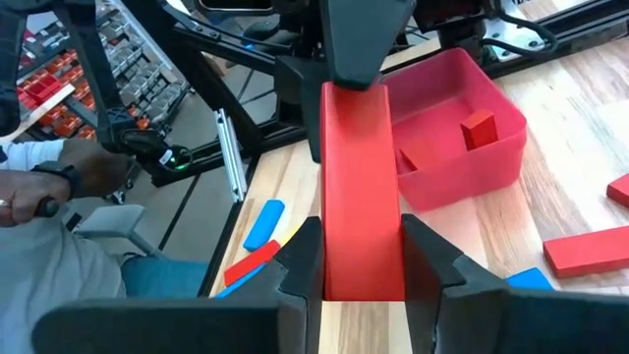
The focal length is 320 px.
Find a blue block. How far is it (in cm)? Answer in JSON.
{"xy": [260, 232], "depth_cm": 40.8}
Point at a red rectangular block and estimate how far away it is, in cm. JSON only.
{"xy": [479, 124], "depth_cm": 28.1}
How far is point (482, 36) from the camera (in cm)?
40.0
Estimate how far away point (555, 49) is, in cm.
37.9
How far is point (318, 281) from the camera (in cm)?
8.0
